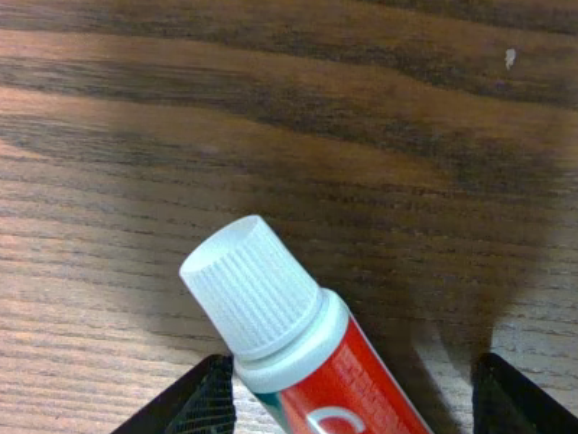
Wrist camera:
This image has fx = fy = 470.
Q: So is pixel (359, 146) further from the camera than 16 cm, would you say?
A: no
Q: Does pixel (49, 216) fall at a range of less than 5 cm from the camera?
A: no
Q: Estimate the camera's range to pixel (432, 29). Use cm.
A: 7.0 cm from the camera.
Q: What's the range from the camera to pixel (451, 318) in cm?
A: Pixel (451, 318) sits about 8.9 cm away.
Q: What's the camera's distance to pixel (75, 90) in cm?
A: Estimated at 8.4 cm.
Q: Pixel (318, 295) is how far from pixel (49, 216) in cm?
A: ~5.3 cm
